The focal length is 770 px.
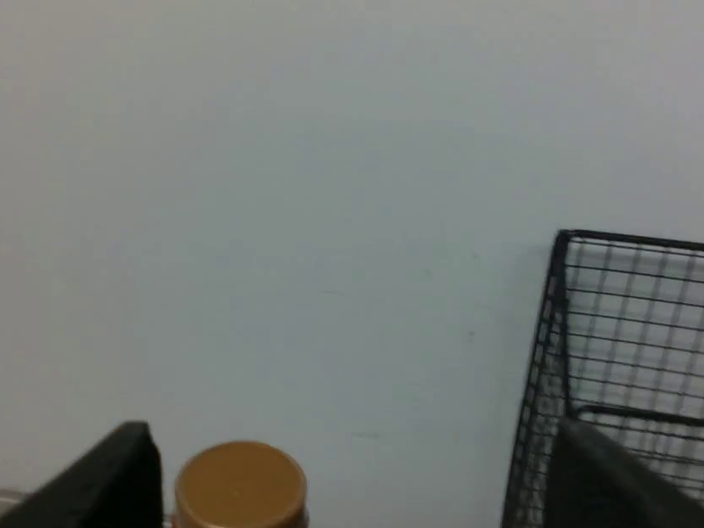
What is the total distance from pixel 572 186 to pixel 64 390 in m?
0.341

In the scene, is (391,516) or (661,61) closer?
(661,61)

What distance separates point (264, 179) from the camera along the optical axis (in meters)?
0.416

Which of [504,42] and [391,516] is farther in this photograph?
[391,516]

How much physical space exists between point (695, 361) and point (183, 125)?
12.16 inches

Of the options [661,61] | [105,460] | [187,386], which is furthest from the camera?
[187,386]

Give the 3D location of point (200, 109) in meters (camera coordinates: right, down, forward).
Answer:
(-0.079, -0.081, 0.403)

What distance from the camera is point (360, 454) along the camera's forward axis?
1.612 feet

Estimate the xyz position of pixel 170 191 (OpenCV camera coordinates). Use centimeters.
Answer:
(-10.1, -4.0, 42.6)

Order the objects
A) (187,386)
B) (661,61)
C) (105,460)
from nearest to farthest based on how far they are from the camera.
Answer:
(105,460) → (661,61) → (187,386)

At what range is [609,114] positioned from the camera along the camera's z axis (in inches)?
14.92

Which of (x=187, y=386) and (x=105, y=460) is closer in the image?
(x=105, y=460)

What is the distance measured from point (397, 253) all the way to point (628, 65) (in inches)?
5.83

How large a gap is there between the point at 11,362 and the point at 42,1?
0.231m

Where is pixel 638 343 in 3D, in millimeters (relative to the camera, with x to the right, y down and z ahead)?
(159, 44, 428)

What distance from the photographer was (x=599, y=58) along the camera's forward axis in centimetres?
36.9

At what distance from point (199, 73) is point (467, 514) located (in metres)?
0.322

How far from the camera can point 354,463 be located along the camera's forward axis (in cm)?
49.5

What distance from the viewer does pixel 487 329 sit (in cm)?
43.8

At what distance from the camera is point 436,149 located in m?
0.397

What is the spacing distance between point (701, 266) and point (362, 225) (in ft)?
0.587

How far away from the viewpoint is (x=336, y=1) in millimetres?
372

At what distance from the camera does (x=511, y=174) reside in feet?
1.303
